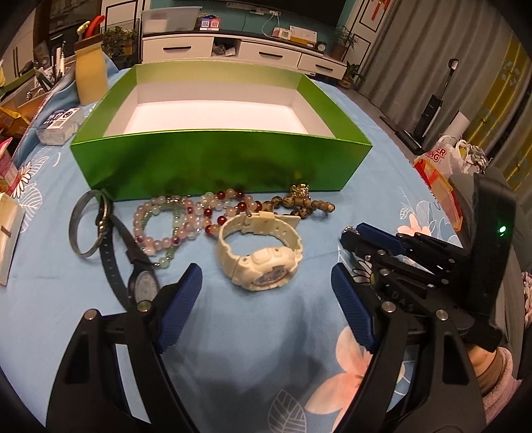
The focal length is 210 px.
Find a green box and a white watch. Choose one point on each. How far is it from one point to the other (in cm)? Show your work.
Green box: pixel (132, 149), depth ≈ 12.0 cm
White watch: pixel (268, 268), depth ≈ 12.3 cm
Gap across the image ≈ 12.6 cm
Depth gap = 12.3 - 12.0 = 0.3 cm
Total distance = √(gap across the image² + depth gap²) = √(12.6² + 0.3²) = 12.6 cm
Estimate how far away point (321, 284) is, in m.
0.163
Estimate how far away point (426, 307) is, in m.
0.082
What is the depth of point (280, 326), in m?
0.135
